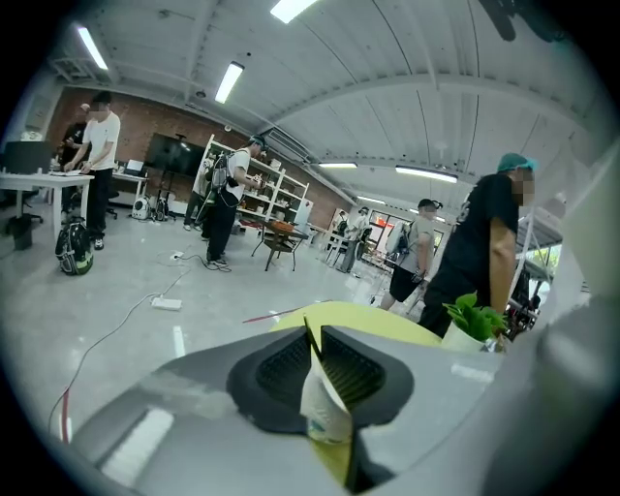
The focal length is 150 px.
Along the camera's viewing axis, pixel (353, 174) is 13.9 feet out.
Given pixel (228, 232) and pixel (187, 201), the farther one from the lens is pixel (187, 201).
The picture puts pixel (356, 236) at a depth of 10.7 feet.
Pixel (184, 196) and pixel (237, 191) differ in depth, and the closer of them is pixel (237, 191).
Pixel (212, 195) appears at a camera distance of 4.8 feet.
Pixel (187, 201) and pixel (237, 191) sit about 8.2 feet from each other.
